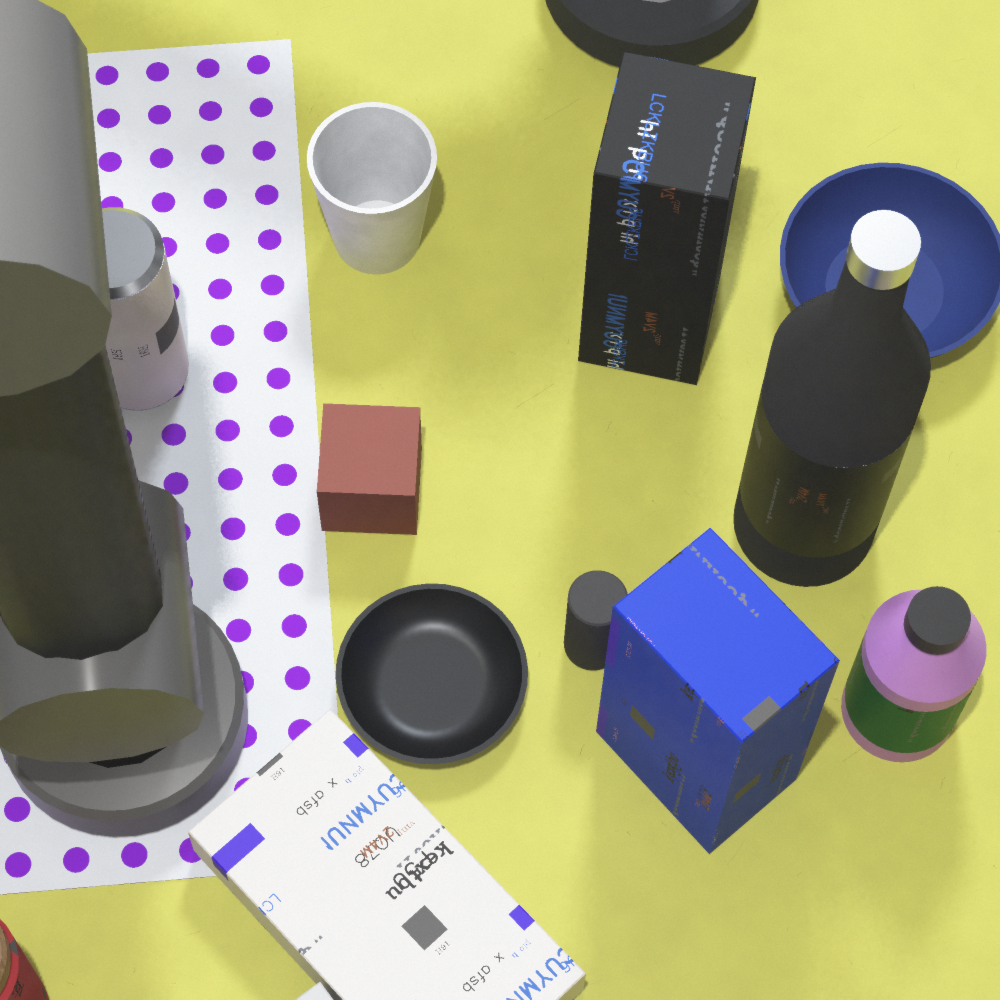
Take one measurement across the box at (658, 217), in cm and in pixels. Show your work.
Real size ≈ 6.8 cm
Edges: (591, 206), (728, 230)
Apparent size = √((728 − 591)² + (230 − 206)²) = 139 px
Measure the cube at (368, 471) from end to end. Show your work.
Real size ≈ 7.0 cm
Edges: (366, 532), (371, 405)
Apparent size = √((371 − 366)² + (532 − 405)²) = 127 px
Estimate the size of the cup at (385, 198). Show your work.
Real size ≈ 9.5 cm
Edges: (353, 105), (408, 261)
Apparent size = √((408 − 353)² + (261 − 105)²) = 165 px
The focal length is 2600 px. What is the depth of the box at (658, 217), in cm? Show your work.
Distance from the camera = focal length × real size ÷ apparent size = 2600 × 6.8 ÷ 139 = 127.2 cm
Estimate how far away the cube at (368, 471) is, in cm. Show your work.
Distance from the camera = focal length × real size ÷ apparent size = 2600 × 7.0 ÷ 127 = 143.3 cm
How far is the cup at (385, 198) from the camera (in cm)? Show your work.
Distance from the camera = focal length × real size ÷ apparent size = 2600 × 9.5 ÷ 165 = 149.7 cm
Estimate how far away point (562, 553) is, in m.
1.384
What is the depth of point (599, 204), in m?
1.275
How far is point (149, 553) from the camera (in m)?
1.130
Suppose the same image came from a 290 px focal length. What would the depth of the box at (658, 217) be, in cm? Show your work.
Distance from the camera = focal length × real size ÷ apparent size = 290 × 6.8 ÷ 139 = 14.2 cm
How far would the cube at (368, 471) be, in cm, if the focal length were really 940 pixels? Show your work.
Distance from the camera = focal length × real size ÷ apparent size = 940 × 7.0 ÷ 127 = 51.8 cm
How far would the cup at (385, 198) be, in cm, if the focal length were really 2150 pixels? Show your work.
Distance from the camera = focal length × real size ÷ apparent size = 2150 × 9.5 ÷ 165 = 123.8 cm
